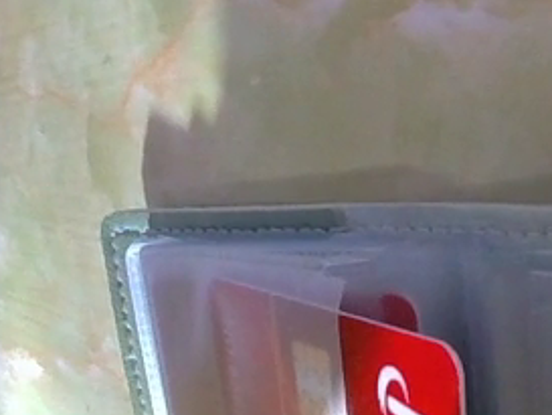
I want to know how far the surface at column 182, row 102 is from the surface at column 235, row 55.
That's roughly 1.6 cm.
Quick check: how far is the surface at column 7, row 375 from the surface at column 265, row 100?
Roughly 13.4 cm.
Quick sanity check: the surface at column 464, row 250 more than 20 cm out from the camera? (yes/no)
No
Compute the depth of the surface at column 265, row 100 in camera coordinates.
I'd estimate 12.2 cm.
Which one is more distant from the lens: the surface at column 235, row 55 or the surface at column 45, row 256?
The surface at column 45, row 256 is the farther one.
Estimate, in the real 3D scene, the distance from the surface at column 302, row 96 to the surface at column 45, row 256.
Close to 9.4 cm.
